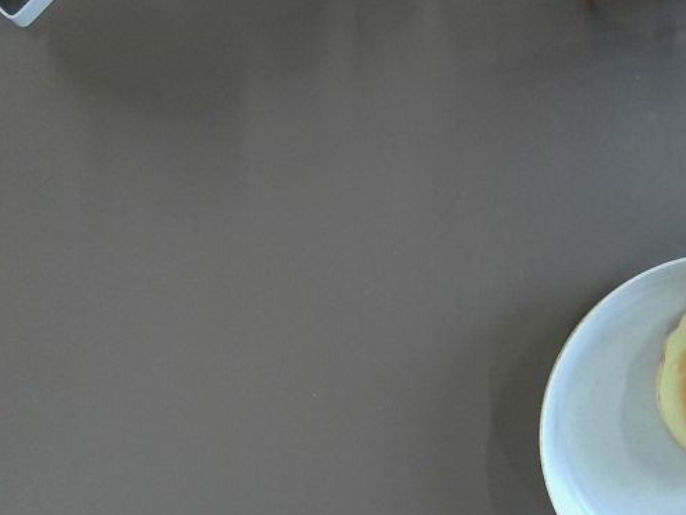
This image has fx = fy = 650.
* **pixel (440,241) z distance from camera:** 36.9 cm.
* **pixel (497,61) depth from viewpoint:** 37.1 cm.
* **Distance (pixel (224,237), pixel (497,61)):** 18.4 cm.
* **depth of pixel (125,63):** 36.5 cm.
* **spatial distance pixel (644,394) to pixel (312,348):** 19.5 cm.
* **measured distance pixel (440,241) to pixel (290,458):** 15.1 cm.
